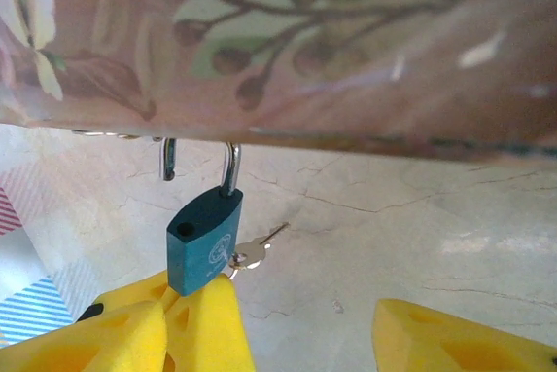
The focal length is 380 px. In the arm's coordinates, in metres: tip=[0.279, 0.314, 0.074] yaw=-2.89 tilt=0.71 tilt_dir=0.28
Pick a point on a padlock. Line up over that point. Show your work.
Padlock: pixel (202, 231)
Where the gripper would land: (382, 211)
Gap right in the image ≈ -0.022 m
Gap up in the image ≈ 0.015 m, after correcting for the viewing angle (in raw pixels, the point is below the landing spot)
Image right, in the arm's axes = (cos(yaw), sin(yaw)) = (cos(-2.89), sin(-2.89)) = (-0.969, -0.249)
Image up, in the arm's axes = (-sin(yaw), cos(yaw)) = (0.249, -0.969)
Move = gap right · image right + gap up · image up = -0.022 · (-0.969, -0.249) + 0.015 · (0.249, -0.969) = (0.025, -0.009) m
Goal = tip + move = (0.279, 0.314) + (0.025, -0.009) = (0.304, 0.305) m
Distance to move = √(0.025² + (-0.009)²) = 0.027 m
Lined up to begin with (within 0.02 m)? 0.027 ≥ 0.02, so no
